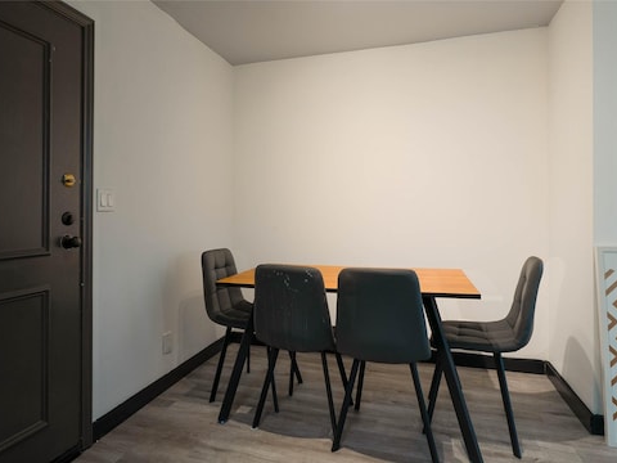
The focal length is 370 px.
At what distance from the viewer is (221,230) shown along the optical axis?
10.7 feet

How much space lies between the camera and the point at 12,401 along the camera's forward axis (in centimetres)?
144

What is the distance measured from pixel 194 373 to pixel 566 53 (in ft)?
10.7

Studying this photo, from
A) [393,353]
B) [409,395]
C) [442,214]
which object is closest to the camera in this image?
[393,353]

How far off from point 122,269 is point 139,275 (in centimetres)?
16

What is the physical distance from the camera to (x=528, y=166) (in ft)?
9.24

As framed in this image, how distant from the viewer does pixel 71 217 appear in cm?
169

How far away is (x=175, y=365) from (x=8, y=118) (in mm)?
1813

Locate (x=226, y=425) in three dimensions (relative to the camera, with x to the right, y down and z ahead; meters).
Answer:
(-0.45, 1.06, 2.04)

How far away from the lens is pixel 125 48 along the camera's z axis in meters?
2.07

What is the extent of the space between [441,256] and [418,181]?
612mm

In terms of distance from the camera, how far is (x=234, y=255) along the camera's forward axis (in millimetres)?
3427

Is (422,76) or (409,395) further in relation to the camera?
(422,76)

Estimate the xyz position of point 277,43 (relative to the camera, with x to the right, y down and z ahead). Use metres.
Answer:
(-0.26, -1.49, 2.96)

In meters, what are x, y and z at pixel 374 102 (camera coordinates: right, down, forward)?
(0.54, -1.06, 3.10)

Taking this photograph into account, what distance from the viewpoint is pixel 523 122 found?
2821mm

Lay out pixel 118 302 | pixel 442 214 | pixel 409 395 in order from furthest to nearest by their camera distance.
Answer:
pixel 442 214
pixel 409 395
pixel 118 302

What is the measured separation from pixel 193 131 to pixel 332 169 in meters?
1.17

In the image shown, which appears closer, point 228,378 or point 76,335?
point 76,335

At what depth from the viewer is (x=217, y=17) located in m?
2.53

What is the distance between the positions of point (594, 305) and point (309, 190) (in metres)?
2.07

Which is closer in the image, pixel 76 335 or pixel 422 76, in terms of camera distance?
pixel 76 335

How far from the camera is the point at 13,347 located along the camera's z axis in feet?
4.73
